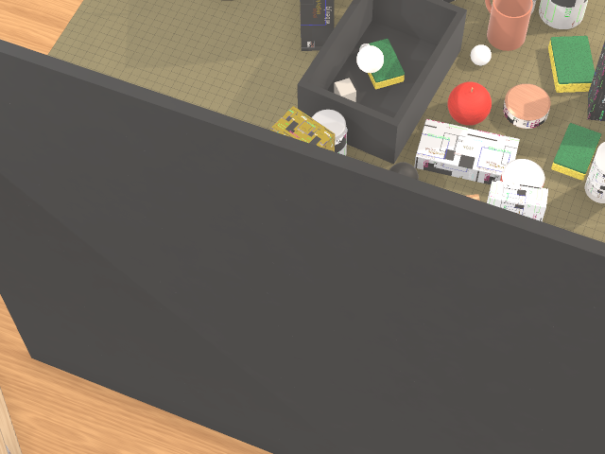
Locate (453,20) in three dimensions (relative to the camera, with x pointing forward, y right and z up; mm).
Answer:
(2272, 280, 384)

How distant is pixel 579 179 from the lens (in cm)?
222.9

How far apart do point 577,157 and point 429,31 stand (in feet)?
1.26

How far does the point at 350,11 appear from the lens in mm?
2286

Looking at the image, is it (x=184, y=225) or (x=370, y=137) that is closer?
(x=184, y=225)

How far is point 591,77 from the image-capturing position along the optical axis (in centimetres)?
231.0

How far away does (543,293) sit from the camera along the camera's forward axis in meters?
1.70

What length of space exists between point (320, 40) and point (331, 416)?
73.5cm

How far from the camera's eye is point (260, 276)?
6.590ft

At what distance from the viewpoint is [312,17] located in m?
2.31

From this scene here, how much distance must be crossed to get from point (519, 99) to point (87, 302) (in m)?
0.93

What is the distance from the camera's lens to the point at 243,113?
2.32 metres

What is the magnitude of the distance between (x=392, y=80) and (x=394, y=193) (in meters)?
0.74

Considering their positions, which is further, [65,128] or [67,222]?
[67,222]

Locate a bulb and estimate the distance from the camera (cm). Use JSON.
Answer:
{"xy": [370, 59], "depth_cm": 226.5}

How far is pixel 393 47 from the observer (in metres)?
2.39

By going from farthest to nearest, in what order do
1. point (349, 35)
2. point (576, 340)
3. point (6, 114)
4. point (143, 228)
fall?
point (349, 35), point (143, 228), point (6, 114), point (576, 340)

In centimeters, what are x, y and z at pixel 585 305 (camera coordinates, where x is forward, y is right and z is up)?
(167.6, 38.8, -10.8)
